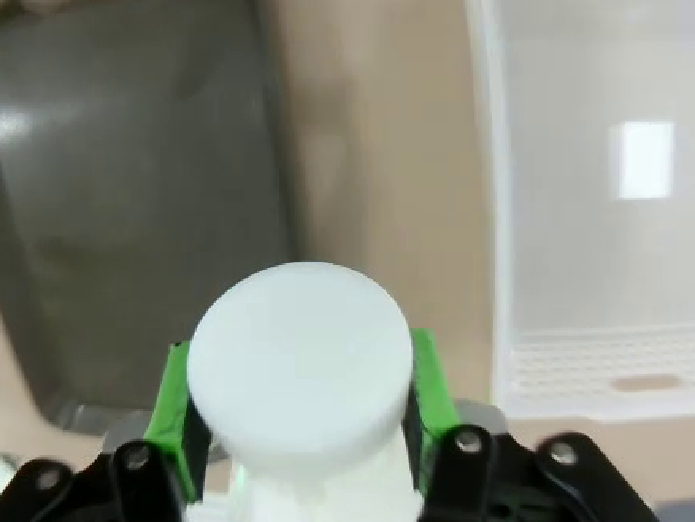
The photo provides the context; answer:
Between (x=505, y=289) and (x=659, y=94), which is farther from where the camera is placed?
(x=505, y=289)

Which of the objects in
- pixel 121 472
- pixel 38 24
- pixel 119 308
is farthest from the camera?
pixel 119 308

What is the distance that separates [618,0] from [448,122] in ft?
0.443

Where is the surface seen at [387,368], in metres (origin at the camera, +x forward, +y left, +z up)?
(0.129, -0.009, -0.024)

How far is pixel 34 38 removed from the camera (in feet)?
1.156

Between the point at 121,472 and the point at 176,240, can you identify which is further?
the point at 176,240

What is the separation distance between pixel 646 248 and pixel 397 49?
0.214 m

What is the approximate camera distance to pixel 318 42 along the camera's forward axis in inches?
13.33

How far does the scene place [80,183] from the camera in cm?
39.6

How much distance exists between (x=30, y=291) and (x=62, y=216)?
0.088 m

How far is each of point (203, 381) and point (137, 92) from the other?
29.9 cm

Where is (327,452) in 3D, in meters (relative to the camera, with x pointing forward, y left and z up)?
(0.117, 0.004, -0.041)

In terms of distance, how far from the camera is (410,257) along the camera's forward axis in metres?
0.389

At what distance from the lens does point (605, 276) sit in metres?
0.373

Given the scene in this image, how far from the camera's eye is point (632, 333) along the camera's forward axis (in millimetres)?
388

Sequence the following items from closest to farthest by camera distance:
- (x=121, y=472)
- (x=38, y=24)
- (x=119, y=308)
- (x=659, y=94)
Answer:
1. (x=121, y=472)
2. (x=659, y=94)
3. (x=38, y=24)
4. (x=119, y=308)

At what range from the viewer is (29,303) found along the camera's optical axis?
1.476 feet

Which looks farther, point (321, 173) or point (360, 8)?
point (321, 173)

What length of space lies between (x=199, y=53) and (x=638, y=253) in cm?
32.4

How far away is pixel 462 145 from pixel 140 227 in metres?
0.236

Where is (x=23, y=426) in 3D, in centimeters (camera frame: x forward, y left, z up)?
(53.6, 34.8, -18.4)

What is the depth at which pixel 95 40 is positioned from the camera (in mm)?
349

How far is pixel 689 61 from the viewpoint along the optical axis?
0.305m
